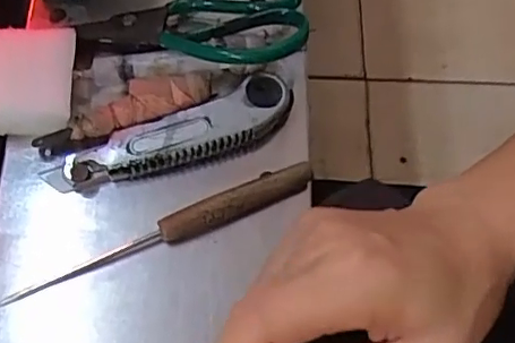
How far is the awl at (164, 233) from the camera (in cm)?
38.7
